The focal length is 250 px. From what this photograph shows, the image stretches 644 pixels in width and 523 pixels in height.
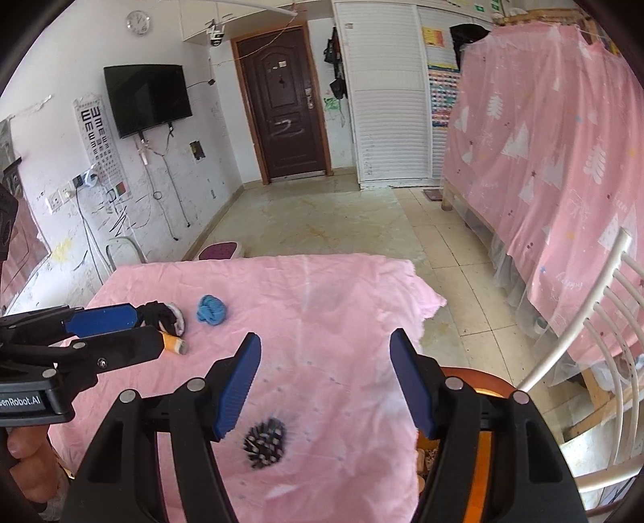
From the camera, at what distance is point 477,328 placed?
101.4 centimetres

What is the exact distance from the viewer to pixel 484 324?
3.346 feet

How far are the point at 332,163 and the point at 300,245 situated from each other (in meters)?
1.585

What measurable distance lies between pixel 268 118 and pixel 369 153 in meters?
1.327

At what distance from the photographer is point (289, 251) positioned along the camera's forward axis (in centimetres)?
174.2

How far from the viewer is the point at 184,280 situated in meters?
0.344

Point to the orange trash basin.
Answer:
(481,454)

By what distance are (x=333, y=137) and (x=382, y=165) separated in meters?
0.787

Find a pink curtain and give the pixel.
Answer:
(564,141)

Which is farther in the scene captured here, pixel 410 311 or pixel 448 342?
pixel 448 342

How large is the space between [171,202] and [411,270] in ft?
6.174

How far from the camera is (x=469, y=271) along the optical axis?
4.289ft

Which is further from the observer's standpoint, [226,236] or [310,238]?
[226,236]

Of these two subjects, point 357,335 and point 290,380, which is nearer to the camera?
point 290,380

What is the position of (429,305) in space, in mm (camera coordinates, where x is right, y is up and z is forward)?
(160, -47, 345)

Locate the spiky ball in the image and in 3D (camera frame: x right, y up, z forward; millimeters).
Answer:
(265,441), at (-44, -128, 154)

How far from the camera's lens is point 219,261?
0.366m

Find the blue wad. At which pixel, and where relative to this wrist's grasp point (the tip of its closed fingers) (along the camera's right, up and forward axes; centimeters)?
[211, 309], offset (-12.4, -0.3, 12.5)

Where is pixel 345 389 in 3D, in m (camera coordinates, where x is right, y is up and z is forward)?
(0.018, -0.092, 0.183)

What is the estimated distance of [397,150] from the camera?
6.995 feet

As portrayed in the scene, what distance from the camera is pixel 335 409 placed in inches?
6.68
